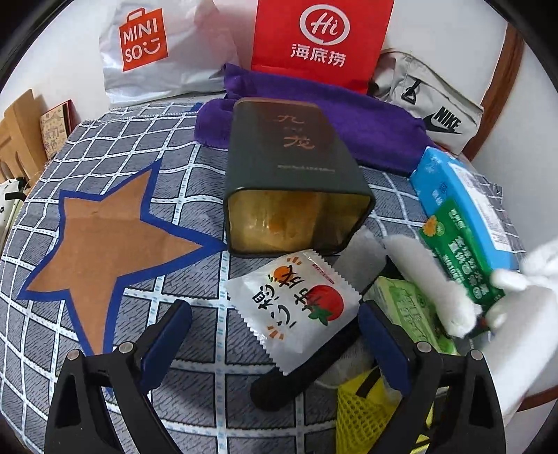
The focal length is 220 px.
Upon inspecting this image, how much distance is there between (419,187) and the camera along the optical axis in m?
0.21

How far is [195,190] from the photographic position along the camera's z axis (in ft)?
0.52

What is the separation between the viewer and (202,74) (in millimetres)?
244

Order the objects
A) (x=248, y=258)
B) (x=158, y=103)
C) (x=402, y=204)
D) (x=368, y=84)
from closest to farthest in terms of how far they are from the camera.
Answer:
(x=248, y=258) < (x=402, y=204) < (x=158, y=103) < (x=368, y=84)

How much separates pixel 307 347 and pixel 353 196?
0.08m

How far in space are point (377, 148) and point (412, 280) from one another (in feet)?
0.50

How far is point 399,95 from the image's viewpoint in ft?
1.00

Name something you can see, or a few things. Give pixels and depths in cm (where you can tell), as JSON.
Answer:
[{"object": "blue box", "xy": [460, 199]}, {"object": "dark tin", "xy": [296, 175], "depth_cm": 9.8}, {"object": "white snack packet", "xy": [296, 307], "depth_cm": 11.4}, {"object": "red paper bag", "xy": [318, 38]}, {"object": "purple towel", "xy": [348, 119], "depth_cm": 28.6}, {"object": "checked bedcover", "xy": [196, 381], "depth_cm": 9.2}]

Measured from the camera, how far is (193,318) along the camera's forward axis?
112 mm

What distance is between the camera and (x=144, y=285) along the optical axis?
4.57 inches

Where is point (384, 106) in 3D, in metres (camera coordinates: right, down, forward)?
(0.210, -0.263, 0.313)

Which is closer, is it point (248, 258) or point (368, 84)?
point (248, 258)

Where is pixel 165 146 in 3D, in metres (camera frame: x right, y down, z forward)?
(-0.119, -0.104, 0.193)

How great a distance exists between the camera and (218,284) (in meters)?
0.13

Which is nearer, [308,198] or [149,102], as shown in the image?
[308,198]

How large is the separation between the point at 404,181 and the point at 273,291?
21.6 centimetres

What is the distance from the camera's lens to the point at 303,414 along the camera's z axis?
0.294ft
